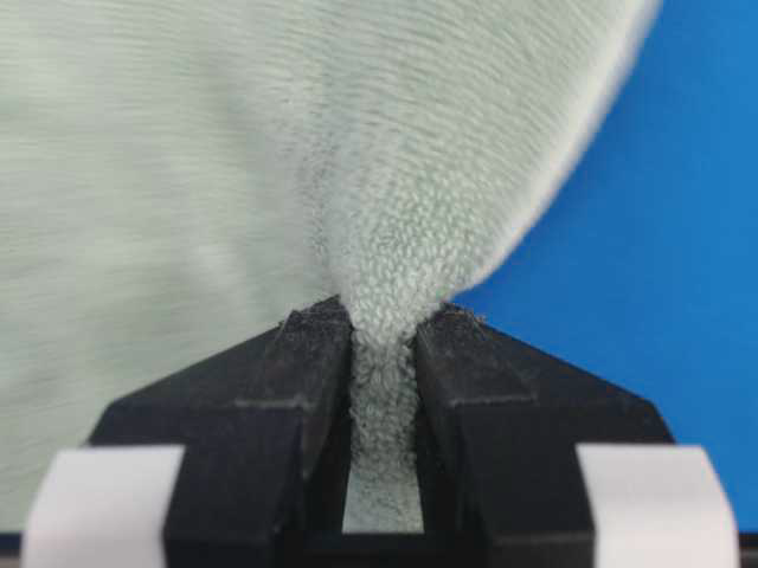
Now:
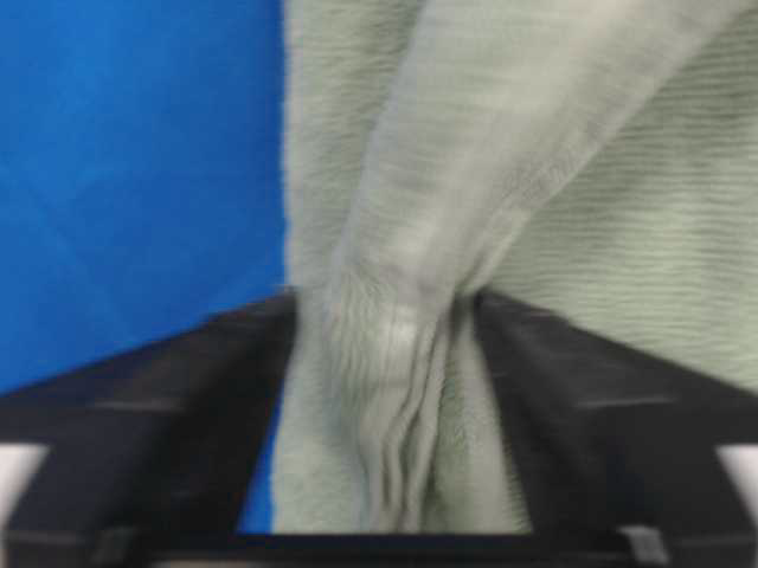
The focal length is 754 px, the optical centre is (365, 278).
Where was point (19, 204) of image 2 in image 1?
out of view
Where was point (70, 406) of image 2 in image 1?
on the gripper
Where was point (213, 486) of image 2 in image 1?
on the gripper
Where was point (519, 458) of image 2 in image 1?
on the gripper
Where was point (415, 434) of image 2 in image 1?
out of view
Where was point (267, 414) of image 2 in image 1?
on the gripper
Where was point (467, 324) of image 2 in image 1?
moved
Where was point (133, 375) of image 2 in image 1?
on the gripper
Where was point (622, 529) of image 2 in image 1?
on the gripper
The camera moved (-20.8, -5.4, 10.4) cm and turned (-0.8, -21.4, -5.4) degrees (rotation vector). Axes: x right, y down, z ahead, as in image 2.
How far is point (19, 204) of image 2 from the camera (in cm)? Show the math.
Same point in image 1: out of view, so can't triangulate
Depth ≈ 28.6 cm
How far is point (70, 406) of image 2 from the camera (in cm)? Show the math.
Same point in image 1: it moves with the camera, so can't triangulate
Depth ≈ 9.3 cm
